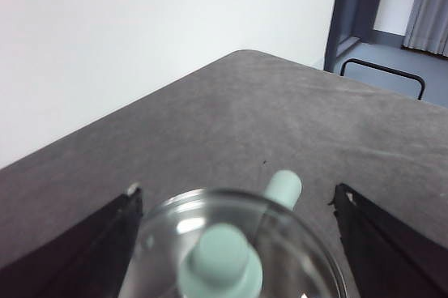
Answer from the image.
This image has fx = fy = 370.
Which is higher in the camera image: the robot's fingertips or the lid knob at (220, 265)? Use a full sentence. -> The robot's fingertips are higher in the camera image.
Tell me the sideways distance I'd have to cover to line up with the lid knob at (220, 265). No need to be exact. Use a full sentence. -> The side-to-side move that centers the gripper on the lid knob at (220, 265) is 1 centimetre left.
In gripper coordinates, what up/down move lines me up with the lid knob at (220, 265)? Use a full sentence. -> In the gripper frame, the vertical correction needed to align with the lid knob at (220, 265) is 0.077 metres down.
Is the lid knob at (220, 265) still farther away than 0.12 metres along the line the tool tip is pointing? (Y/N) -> N.
